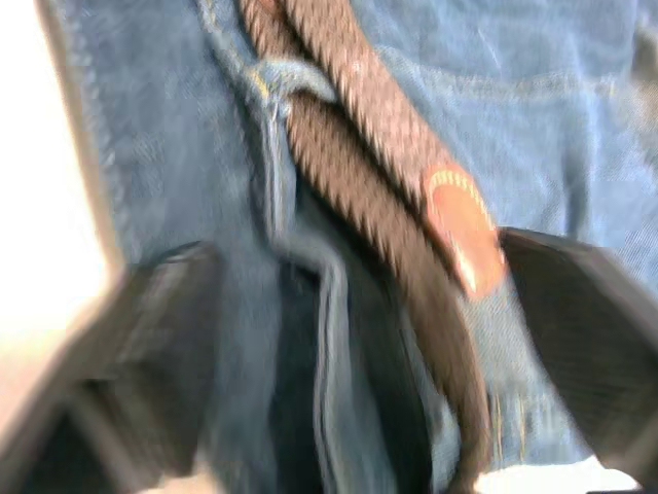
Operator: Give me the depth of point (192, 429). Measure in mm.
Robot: 71 mm.
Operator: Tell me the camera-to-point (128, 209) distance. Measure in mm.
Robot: 100 mm.
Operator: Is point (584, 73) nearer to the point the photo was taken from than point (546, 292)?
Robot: No.
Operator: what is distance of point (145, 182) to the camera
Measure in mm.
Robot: 103 mm.
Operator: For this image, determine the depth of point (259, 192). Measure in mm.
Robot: 107 mm.
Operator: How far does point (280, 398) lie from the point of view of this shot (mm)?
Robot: 97 mm.
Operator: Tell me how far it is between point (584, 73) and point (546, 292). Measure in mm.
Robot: 176 mm.
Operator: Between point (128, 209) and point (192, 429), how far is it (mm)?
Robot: 57 mm.
